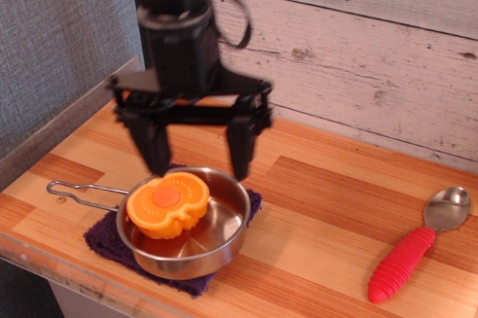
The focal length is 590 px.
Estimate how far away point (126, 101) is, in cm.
36.5
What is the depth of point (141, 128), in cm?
36.6
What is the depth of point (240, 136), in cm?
35.9
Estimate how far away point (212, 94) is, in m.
0.35
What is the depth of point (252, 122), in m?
0.36
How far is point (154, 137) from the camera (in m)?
0.38
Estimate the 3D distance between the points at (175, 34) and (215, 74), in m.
0.04
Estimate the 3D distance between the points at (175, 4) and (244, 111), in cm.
7.4
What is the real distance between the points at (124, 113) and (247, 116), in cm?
7.7
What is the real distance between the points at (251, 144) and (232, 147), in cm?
1.2
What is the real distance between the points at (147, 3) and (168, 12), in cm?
1.2
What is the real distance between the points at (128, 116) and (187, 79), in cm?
4.7
